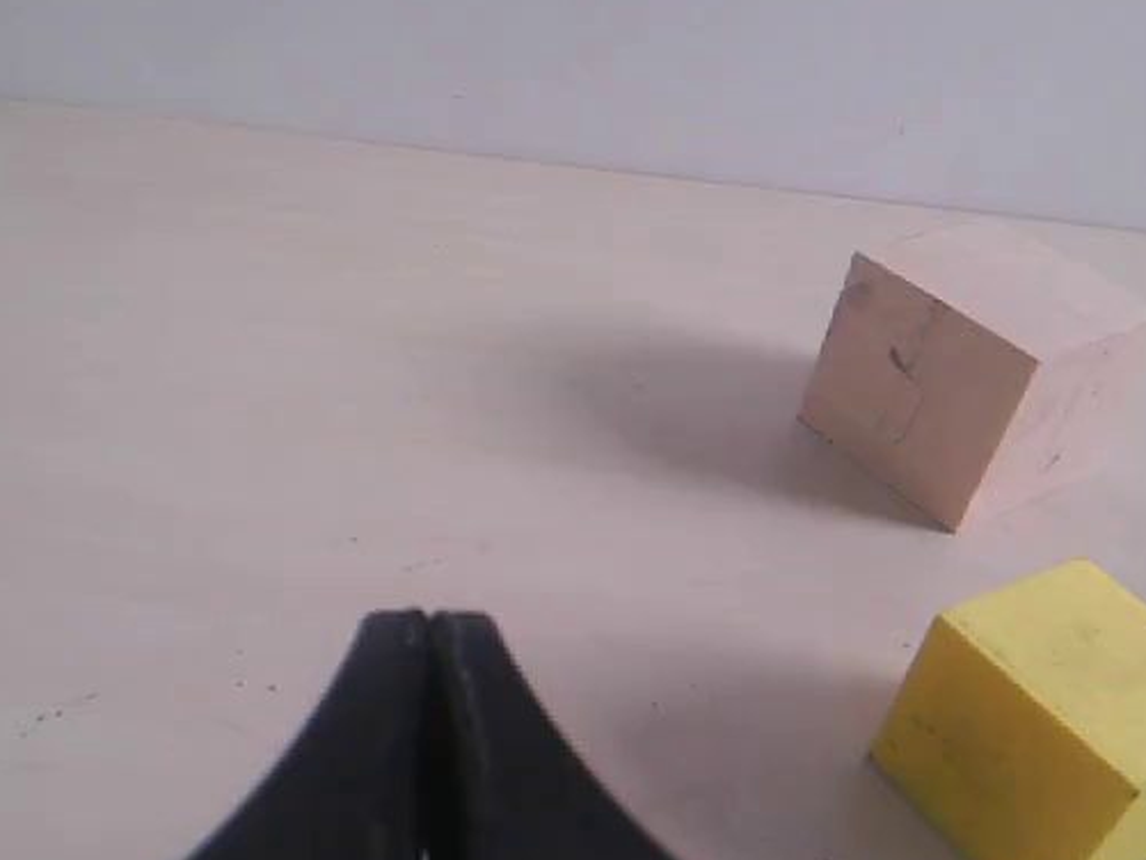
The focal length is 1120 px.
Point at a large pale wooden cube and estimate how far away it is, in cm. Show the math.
Location: (968, 369)
Edge pixels: (894, 488), (1037, 243)
Size in pixels = √((1037 - 894)² + (488 - 243)²) = 284 px
Real size ≈ 10.7 cm
Distance = focal length · real size / size in pixels = 1120 · 10.7 / 284 = 42.2 cm
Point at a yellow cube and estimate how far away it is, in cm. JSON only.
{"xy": [1039, 733], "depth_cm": 27.2}
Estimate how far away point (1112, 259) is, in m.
0.612
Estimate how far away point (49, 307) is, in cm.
48.4
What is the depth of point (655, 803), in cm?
30.7
